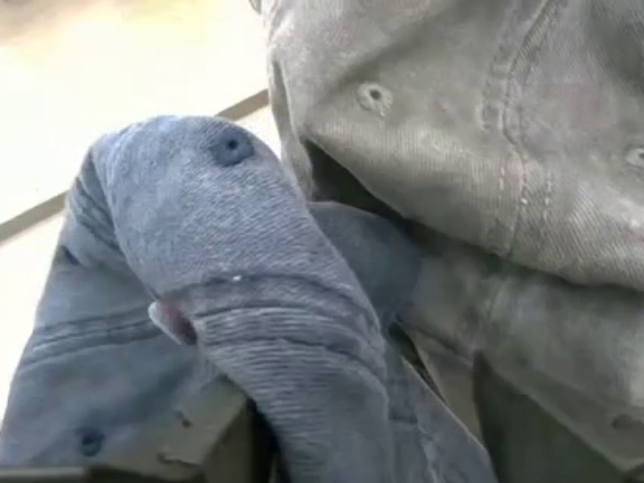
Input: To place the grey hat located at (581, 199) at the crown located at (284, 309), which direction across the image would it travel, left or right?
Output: left
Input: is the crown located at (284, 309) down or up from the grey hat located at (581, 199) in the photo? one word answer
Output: down
